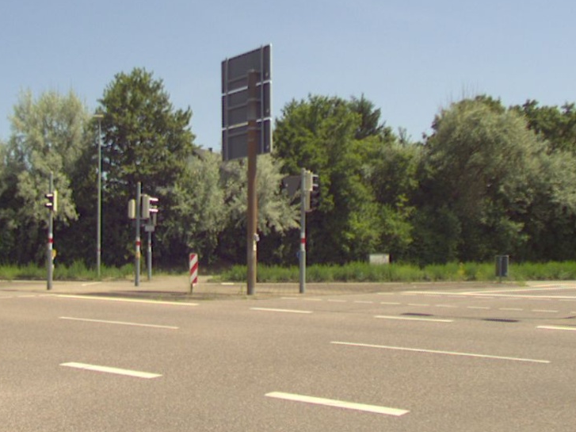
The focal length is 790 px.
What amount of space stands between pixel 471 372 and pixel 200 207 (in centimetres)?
2893

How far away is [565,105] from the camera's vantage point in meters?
48.9

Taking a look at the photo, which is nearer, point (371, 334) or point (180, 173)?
point (371, 334)

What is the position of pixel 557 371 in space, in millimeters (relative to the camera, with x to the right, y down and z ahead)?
(2858, 1651, 9236)

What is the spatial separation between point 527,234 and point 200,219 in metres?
20.1

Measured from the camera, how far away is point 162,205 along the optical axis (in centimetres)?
3873

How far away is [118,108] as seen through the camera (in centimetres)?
3787

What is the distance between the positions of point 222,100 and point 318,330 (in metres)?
12.0

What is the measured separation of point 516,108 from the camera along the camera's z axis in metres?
49.7

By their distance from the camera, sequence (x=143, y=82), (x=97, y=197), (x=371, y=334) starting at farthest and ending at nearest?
(x=143, y=82) > (x=97, y=197) > (x=371, y=334)

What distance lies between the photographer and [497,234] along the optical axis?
46.6 meters

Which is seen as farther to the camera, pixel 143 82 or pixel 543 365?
pixel 143 82

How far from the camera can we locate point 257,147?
22209mm

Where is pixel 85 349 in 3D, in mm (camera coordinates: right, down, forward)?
(-2696, 1727, 10223)

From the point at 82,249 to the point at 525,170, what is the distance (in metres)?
23.8

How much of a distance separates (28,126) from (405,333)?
1143 inches

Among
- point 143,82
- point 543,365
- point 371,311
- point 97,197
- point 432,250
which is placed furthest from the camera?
point 432,250

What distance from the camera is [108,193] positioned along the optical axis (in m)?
37.0

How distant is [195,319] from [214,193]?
2387 centimetres

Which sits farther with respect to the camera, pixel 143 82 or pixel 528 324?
pixel 143 82

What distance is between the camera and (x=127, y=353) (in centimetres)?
999

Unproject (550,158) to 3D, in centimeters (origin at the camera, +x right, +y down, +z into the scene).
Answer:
(1360, -292, 4541)

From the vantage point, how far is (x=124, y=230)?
123 ft
